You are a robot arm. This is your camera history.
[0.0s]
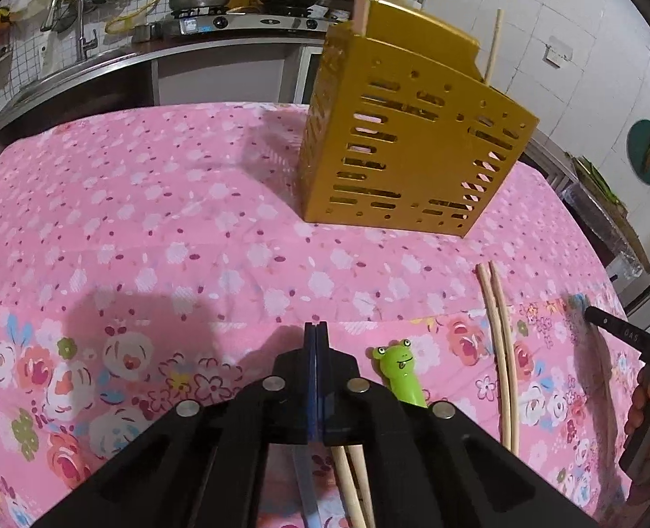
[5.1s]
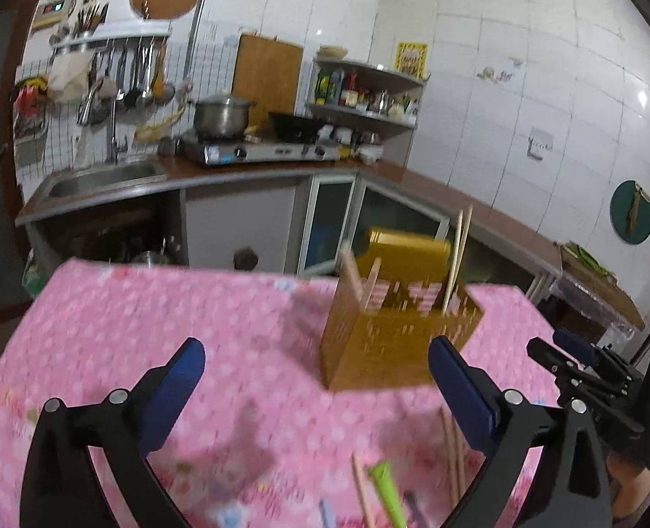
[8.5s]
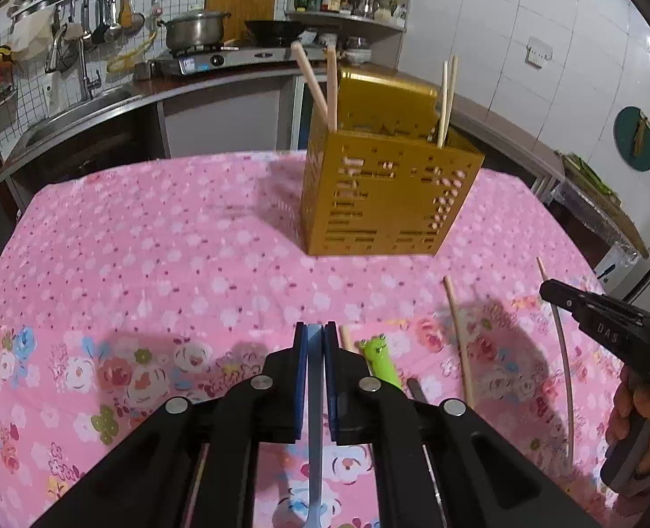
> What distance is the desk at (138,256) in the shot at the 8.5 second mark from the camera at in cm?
The desk at (138,256) in the shot at the 8.5 second mark appears at a camera distance of 23.1 cm.
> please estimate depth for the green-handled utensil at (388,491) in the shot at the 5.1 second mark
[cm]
The estimated depth of the green-handled utensil at (388,491) in the shot at the 5.1 second mark from the camera is 18.7 cm.
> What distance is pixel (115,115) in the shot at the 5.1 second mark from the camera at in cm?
Pixel (115,115) in the shot at the 5.1 second mark sits 83.4 cm from the camera.
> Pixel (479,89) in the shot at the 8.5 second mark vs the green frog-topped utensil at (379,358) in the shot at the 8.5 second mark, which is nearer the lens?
Between pixel (479,89) in the shot at the 8.5 second mark and the green frog-topped utensil at (379,358) in the shot at the 8.5 second mark, the lens is nearest to the green frog-topped utensil at (379,358) in the shot at the 8.5 second mark.
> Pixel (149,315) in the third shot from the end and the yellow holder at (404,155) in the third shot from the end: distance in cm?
Measured in 3D, the distance from pixel (149,315) in the third shot from the end to the yellow holder at (404,155) in the third shot from the end is 17.6 cm.
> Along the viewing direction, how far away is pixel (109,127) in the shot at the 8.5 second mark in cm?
The estimated depth of pixel (109,127) in the shot at the 8.5 second mark from the camera is 62.1 cm.
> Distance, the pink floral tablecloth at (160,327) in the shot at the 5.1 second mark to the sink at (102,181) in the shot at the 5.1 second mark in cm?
The vector from the pink floral tablecloth at (160,327) in the shot at the 5.1 second mark to the sink at (102,181) in the shot at the 5.1 second mark has a length of 79.6 cm.
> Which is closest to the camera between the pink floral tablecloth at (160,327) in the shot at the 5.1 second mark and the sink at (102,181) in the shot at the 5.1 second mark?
Of the pink floral tablecloth at (160,327) in the shot at the 5.1 second mark and the sink at (102,181) in the shot at the 5.1 second mark, the shallower in depth is the pink floral tablecloth.
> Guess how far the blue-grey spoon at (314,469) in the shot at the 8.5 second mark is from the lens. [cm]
The estimated depth of the blue-grey spoon at (314,469) in the shot at the 8.5 second mark from the camera is 9.7 cm.
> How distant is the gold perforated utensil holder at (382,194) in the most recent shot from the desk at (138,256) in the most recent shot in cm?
Between the desk at (138,256) in the most recent shot and the gold perforated utensil holder at (382,194) in the most recent shot, the distance is 24.3 cm.
